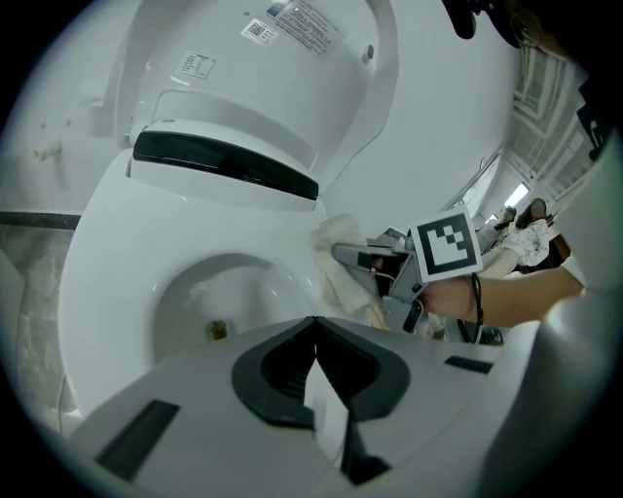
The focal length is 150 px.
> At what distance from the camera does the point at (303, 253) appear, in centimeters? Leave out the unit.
25.2
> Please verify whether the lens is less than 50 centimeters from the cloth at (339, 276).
Yes
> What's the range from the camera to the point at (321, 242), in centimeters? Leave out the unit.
24.4
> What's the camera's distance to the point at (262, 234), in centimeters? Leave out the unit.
21.3
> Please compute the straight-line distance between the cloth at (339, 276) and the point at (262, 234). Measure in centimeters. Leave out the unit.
13.4
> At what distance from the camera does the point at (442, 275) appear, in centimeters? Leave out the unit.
11.1
